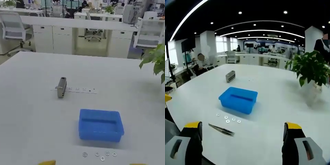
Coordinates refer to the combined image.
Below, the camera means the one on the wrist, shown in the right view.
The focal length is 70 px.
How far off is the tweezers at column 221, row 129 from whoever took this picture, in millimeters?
228 mm

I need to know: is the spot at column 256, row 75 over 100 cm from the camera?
No

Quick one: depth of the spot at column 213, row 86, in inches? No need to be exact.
21 in

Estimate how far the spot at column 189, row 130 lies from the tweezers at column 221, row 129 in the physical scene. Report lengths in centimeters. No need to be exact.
21 cm

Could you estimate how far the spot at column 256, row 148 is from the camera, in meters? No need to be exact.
0.17 m

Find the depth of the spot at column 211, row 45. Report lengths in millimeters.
3558 mm

